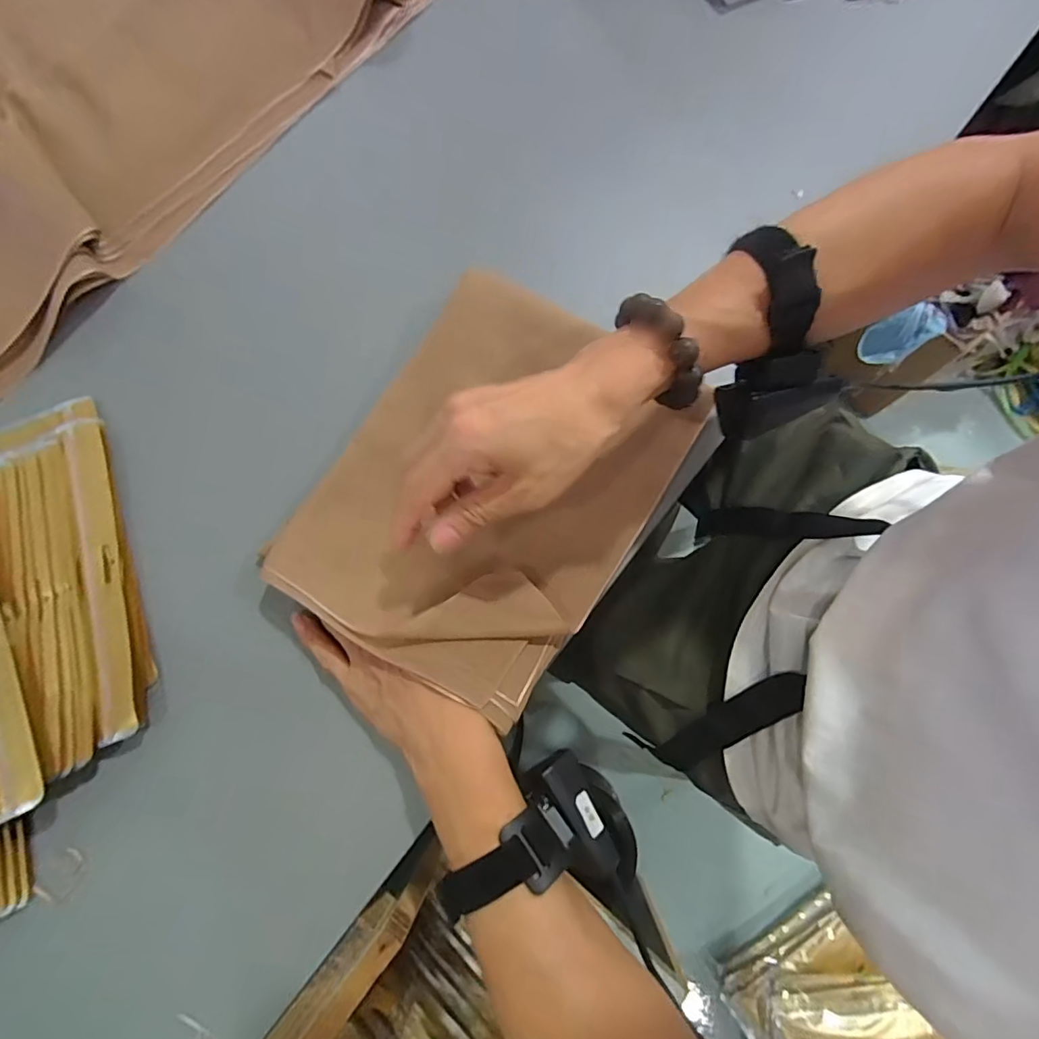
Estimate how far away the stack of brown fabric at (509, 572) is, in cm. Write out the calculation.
Edge pixels: (600, 331), (367, 652)
Actual span ≈ 28.3 cm
Span in pixels = √((600 - 367)² + (652 - 331)²) = 397 px
Focal length ≈ 530 px
Depth = focal length · actual span / span in pixels = 530 · 28.3 / 397 = 37.8 cm
